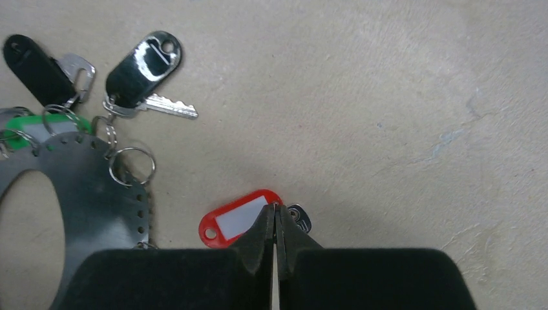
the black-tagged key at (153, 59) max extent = 5.1 centimetres
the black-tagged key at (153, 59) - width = 2.3 centimetres
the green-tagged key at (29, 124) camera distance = 15.5 centimetres
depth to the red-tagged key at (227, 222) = 15.7 centimetres
